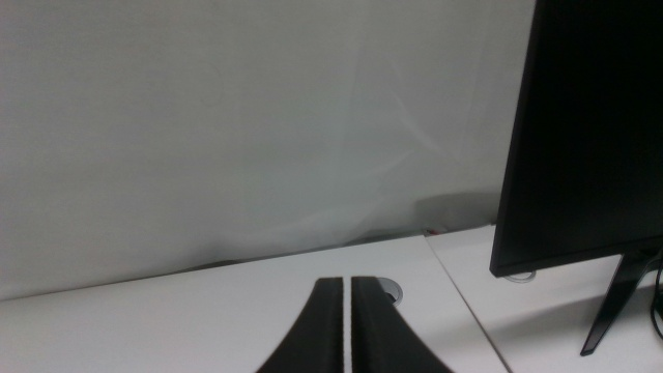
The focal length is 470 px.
So is the surface at x=255, y=95 further from the camera than 1000 millimetres, would you say?
No
Please report the distance between the lens and the surface at x=421, y=203. (Unit: mm) Leave out the unit.
734
What's the depth of the surface at x=435, y=161 in this frame (mm)? Leave out the unit.
699
At what distance from the camera does the surface at x=323, y=227 appear (mm)? Leave out the unit.
695
Estimate the camera's range to the surface at x=430, y=278. (Unit: mm) Leave out the unit.
633
If I'm looking through this camera, how far away is the surface at x=491, y=351 (mm)? Leave out the unit.
537
